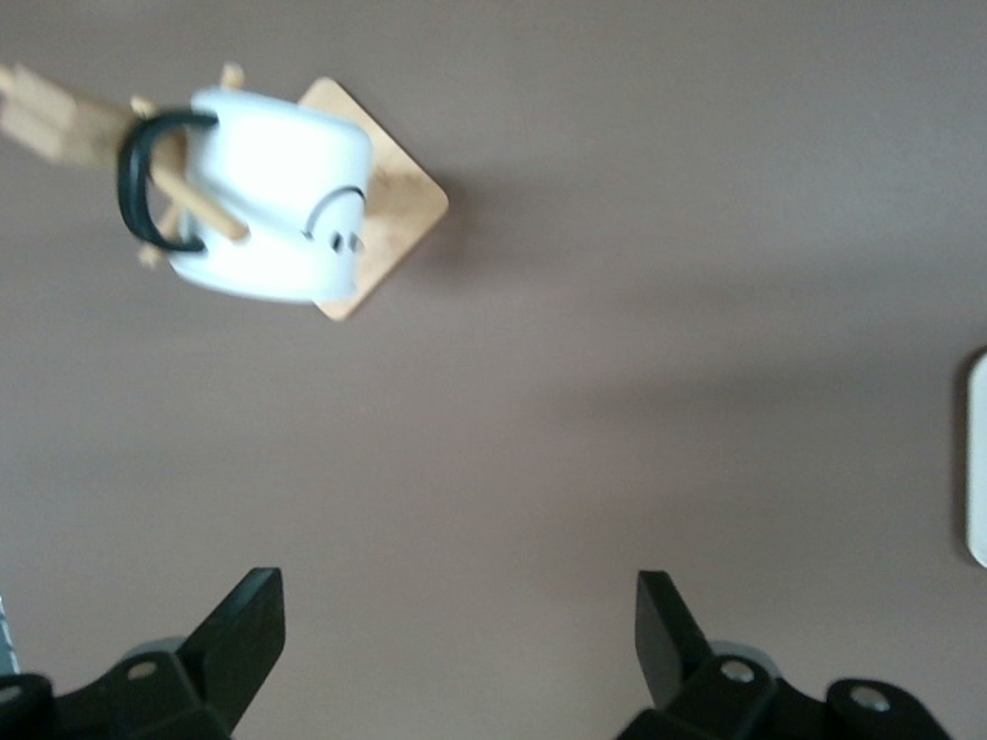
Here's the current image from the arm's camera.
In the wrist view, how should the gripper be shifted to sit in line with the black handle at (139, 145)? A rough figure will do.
14 cm left and 15 cm up should do it.
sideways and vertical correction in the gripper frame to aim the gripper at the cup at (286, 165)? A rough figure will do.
The sideways and vertical offset from the gripper's axis to the cup at (286, 165) is 9 cm left and 15 cm up.
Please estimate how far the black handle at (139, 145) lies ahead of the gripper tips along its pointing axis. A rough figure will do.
The black handle at (139, 145): 9 cm.
